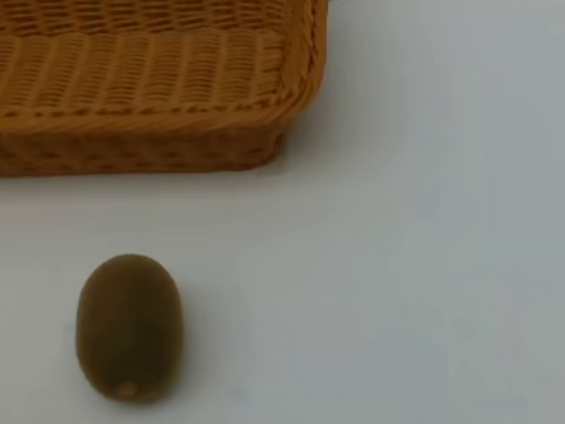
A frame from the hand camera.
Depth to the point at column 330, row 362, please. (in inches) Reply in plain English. Relative to the camera, the point at column 330, row 362 sits at a depth of 17.4 in.
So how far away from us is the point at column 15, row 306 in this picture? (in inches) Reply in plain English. Along the camera's viewing axis, the point at column 15, row 306 is 19.2 in out.
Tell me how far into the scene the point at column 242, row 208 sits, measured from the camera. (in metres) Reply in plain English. The estimated depth of the point at column 242, row 208 from the camera is 0.526 m.
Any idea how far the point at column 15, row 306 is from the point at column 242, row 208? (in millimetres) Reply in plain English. Going straight from the point at column 15, row 306 to the point at column 242, row 208 covers 134 mm.
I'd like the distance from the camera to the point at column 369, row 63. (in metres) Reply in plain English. From the viewpoint of this photo, the point at column 369, row 63 is 0.618 m away.
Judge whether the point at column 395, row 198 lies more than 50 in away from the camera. No
